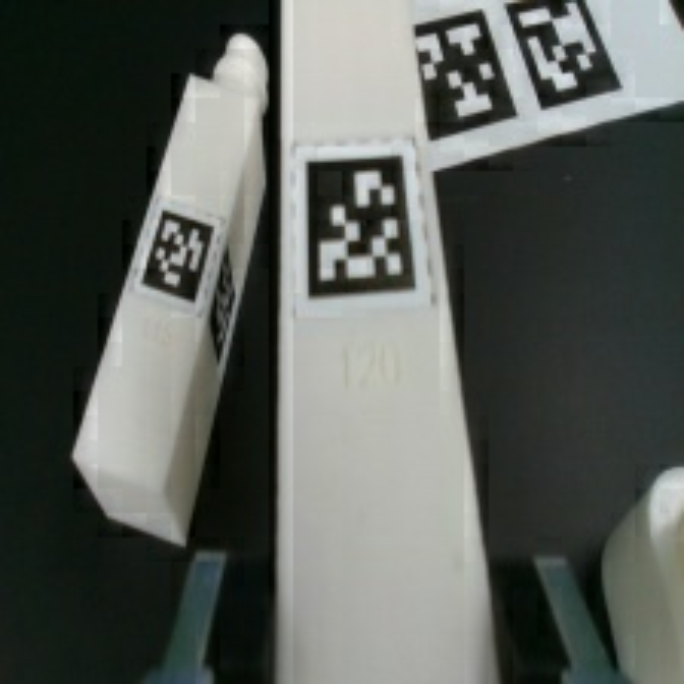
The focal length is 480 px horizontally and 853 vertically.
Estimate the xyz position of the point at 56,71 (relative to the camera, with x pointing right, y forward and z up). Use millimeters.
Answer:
(-145, 241, 74)

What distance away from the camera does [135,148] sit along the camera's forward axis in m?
0.23

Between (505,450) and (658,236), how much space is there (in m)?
0.10

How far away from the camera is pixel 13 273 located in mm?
203

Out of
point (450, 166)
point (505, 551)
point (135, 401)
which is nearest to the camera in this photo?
point (135, 401)

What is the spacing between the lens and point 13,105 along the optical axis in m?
0.23

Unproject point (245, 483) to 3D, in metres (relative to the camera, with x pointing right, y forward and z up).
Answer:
(-0.037, 0.178, -0.031)

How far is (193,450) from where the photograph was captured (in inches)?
6.52

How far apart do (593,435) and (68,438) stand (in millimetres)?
202

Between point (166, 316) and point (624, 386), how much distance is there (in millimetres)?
178

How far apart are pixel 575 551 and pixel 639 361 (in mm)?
60

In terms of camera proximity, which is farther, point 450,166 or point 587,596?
point 450,166

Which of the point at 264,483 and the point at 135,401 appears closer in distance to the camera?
the point at 135,401

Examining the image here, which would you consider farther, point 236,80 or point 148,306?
point 236,80

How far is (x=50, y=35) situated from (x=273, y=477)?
186 millimetres

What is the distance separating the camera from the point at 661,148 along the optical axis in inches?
9.42

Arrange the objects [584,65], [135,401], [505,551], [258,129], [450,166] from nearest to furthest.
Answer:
[135,401] < [505,551] < [258,129] < [450,166] < [584,65]

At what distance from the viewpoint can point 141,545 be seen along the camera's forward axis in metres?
0.17

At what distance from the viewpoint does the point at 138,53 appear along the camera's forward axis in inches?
9.72

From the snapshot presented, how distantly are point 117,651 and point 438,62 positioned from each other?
0.21 metres

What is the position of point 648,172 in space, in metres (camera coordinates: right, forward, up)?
(0.146, 0.234, 0.045)

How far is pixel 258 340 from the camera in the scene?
198 mm

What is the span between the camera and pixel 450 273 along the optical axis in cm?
21.1
